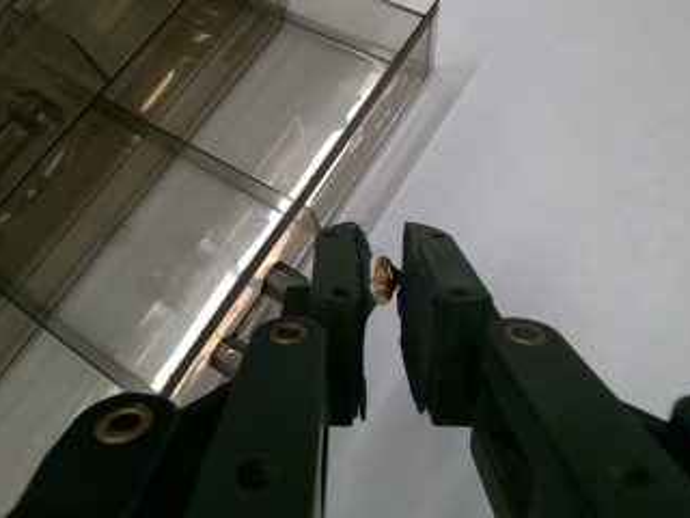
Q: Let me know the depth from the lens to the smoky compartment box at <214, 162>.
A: 167 mm
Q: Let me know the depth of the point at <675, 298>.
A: 136 mm
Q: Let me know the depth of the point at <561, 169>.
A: 156 mm
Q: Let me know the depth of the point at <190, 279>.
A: 160 mm
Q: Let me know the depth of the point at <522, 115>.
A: 165 mm
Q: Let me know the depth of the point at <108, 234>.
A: 170 mm
